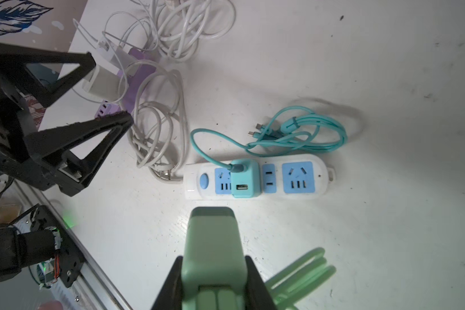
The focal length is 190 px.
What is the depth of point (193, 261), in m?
0.074
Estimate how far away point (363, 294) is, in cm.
21.2
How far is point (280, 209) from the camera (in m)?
0.256
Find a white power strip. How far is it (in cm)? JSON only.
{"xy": [295, 177], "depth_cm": 22.6}
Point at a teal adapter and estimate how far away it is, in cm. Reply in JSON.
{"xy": [246, 179], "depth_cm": 20.5}
